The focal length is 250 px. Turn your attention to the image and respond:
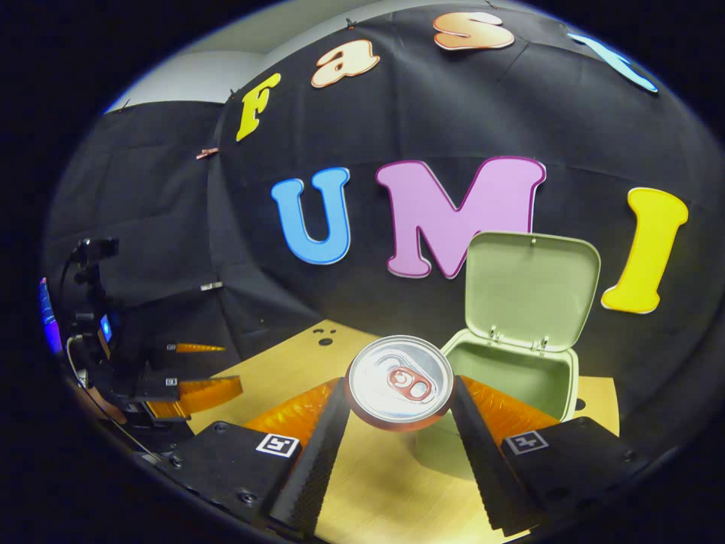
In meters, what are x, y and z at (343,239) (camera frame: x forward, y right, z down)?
(0.633, -0.052, -0.095)

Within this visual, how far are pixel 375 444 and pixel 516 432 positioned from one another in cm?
46.2

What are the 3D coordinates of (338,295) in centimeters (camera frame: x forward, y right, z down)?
(78.1, -7.8, 8.4)

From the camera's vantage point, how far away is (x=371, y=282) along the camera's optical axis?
668 mm

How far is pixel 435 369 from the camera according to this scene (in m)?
0.122

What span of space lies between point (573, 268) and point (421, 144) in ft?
1.245

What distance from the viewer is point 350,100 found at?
0.457 m

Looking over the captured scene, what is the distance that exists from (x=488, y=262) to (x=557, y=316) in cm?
13.6

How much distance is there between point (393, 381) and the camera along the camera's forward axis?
0.397 ft

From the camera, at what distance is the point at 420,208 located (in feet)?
1.554

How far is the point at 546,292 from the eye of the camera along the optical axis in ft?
0.836

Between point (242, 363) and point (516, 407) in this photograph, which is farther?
point (242, 363)

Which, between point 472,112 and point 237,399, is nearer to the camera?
point 472,112

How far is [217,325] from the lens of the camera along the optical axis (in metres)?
0.840

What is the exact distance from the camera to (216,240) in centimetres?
80.2

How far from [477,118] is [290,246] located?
2.128ft

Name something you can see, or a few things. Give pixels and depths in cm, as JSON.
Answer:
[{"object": "pop can", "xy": [400, 381], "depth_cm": 12.1}]

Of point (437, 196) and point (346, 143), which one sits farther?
point (346, 143)
